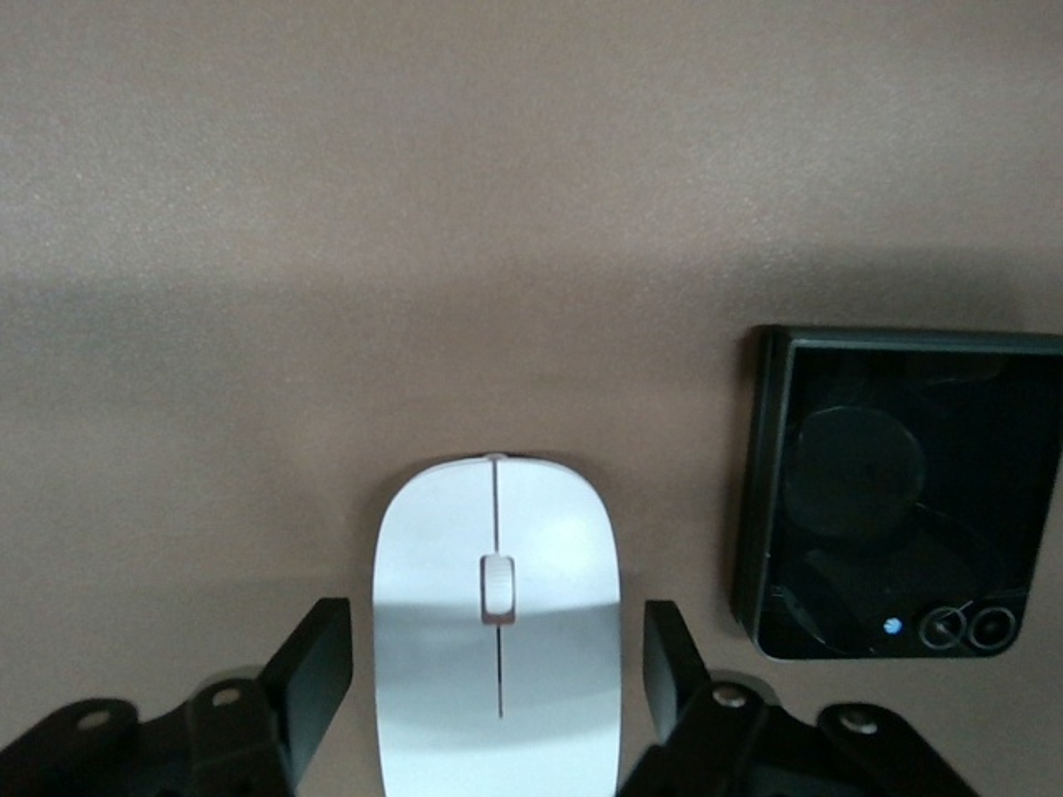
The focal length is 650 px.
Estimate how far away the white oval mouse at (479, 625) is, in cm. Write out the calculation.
Real size ≈ 5.5 cm
Edges: (374, 625), (618, 625)
Apparent size = 618 - 374 = 244 px
Distance = focal length · real size / apparent size = 650 · 5.5 / 244 = 14.7 cm
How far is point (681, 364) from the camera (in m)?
0.157
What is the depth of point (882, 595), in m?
0.157
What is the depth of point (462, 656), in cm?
14.5
